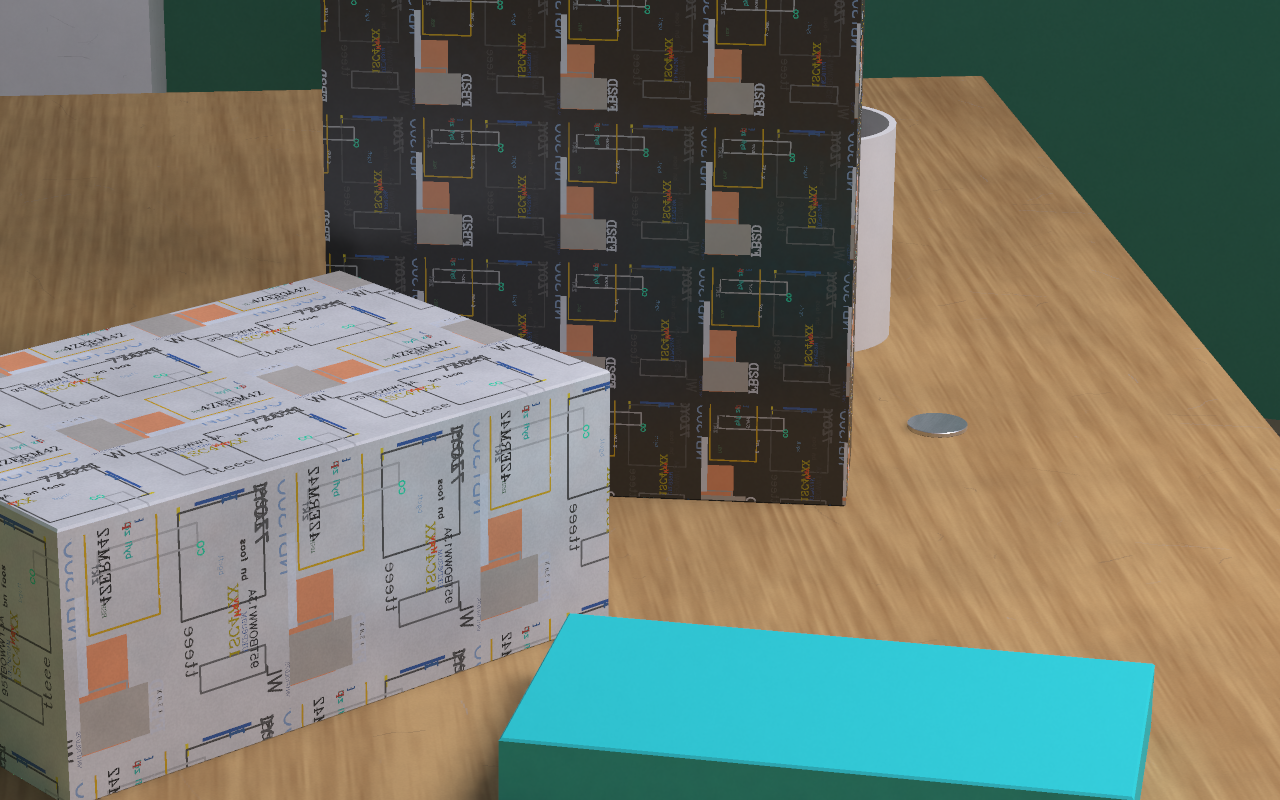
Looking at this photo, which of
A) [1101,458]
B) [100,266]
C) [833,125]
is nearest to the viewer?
[833,125]

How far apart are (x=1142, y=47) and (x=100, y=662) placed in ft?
10.319

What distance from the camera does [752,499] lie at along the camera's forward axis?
53.14 inches

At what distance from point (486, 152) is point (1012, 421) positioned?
262 millimetres

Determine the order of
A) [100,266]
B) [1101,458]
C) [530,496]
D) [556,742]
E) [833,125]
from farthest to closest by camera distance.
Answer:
1. [100,266]
2. [1101,458]
3. [833,125]
4. [530,496]
5. [556,742]

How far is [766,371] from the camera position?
4.370 ft

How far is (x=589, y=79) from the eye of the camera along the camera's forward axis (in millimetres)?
1300

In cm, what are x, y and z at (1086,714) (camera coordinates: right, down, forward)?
(14.0, 9.9, 111.6)

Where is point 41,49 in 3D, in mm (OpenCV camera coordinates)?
(-443, -259, 2634)

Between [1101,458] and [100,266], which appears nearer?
[1101,458]

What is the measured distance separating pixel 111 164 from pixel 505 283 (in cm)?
50.4

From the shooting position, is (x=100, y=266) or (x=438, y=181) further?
(x=100, y=266)

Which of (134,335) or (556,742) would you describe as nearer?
(556,742)

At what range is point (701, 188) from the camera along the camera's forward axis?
1.310m

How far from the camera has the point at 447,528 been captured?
1.178 m

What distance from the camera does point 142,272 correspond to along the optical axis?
161.4 cm

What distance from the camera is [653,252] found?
1.320 m

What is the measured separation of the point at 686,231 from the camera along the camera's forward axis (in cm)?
131.6

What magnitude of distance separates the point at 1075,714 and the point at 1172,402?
0.369 m

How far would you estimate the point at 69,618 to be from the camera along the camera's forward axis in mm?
1080

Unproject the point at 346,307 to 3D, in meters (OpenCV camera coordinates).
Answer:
(-0.105, -0.033, 1.272)

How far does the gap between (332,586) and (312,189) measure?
617 mm

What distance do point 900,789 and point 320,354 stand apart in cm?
27.4
